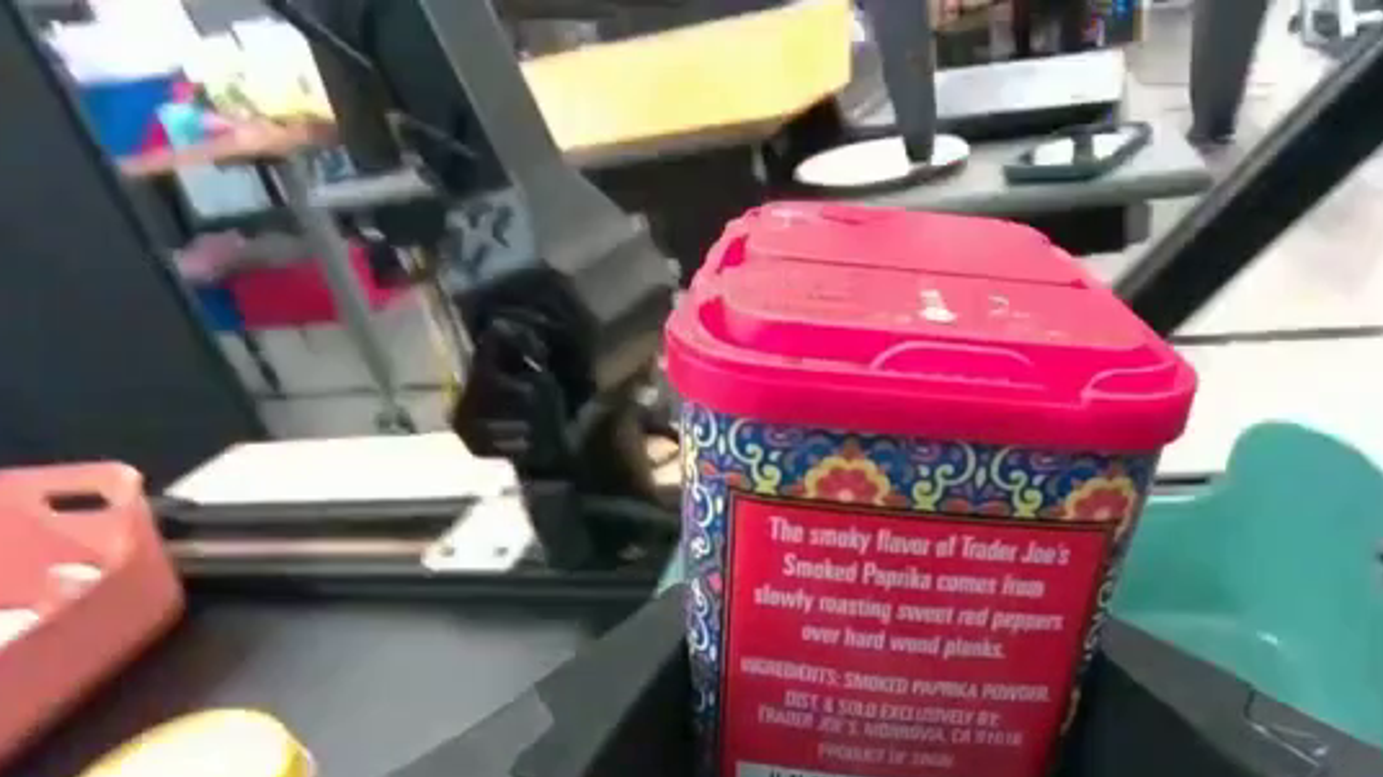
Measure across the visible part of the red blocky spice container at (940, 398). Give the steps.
Real size ≈ 3.9 cm
Opposite edges: (687, 567), (1118, 563)
Size in pixels = √((1118 − 687)² + (567 − 563)²) = 431 px
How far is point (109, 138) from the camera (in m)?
2.462
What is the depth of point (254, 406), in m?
1.582
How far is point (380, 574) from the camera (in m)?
0.415
